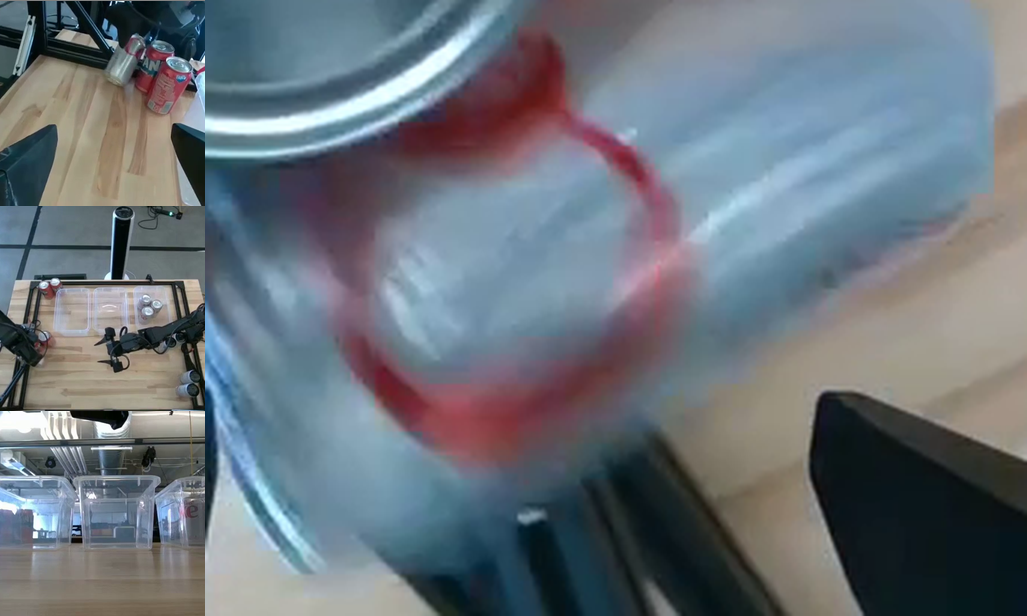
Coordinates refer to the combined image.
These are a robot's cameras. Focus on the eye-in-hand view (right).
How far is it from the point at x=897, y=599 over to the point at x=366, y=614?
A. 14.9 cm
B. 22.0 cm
B. 22.0 cm
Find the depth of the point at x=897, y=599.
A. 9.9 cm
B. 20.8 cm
A. 9.9 cm
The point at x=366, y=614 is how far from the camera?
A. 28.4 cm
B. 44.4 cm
A. 28.4 cm
